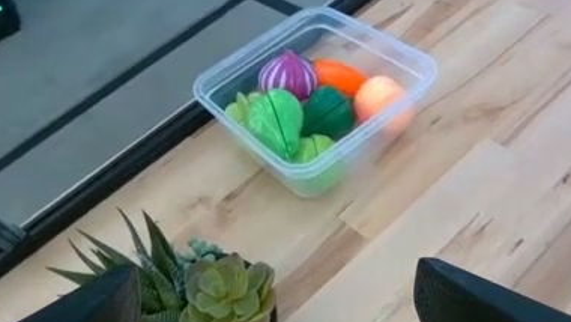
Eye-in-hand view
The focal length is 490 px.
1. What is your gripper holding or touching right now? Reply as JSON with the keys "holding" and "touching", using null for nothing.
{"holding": null, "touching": null}
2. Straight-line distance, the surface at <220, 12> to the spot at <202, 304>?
213.3 cm
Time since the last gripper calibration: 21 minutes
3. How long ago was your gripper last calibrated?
21 minutes ago
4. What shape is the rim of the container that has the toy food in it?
Rectangular with rounded corners
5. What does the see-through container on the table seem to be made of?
Clear plastic
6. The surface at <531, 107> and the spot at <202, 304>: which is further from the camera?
the surface at <531, 107>
